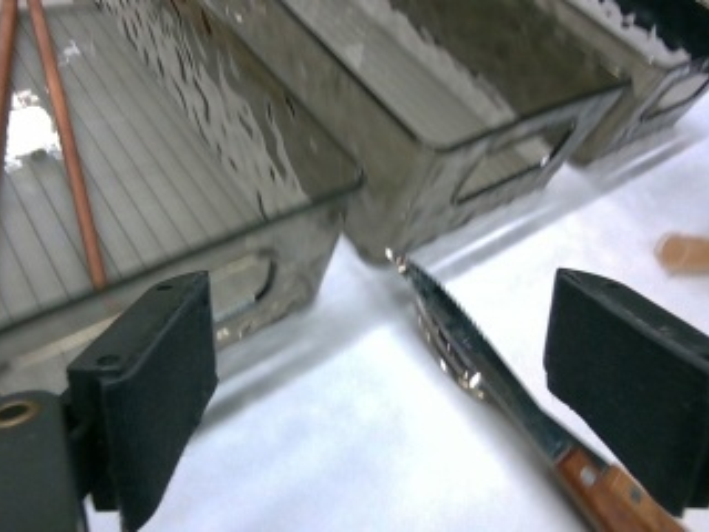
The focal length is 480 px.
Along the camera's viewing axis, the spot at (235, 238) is 13 cm out.
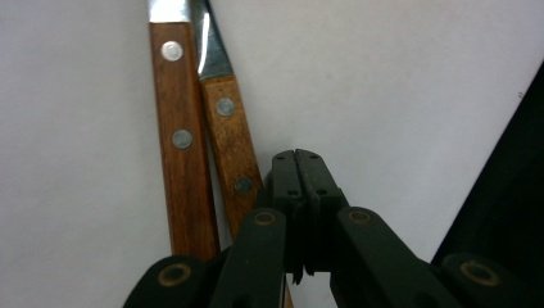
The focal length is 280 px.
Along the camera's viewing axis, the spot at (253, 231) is 6 cm out.
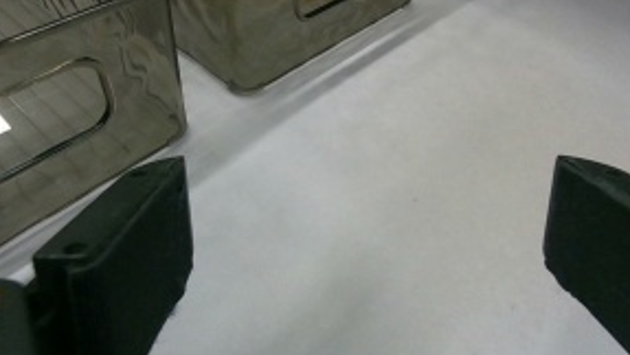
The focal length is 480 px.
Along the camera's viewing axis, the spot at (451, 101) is 25 cm out.
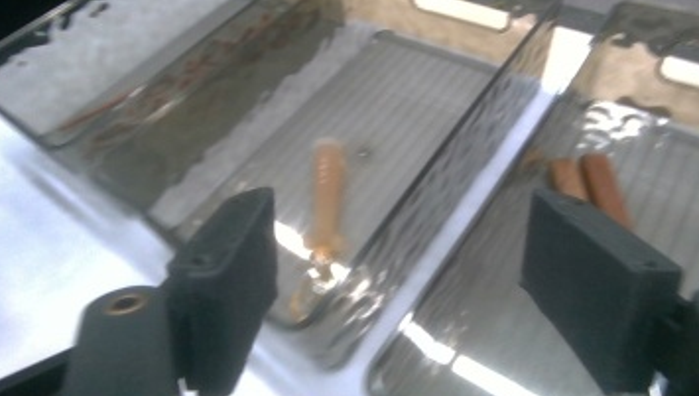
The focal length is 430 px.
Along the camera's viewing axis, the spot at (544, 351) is 21 cm out.
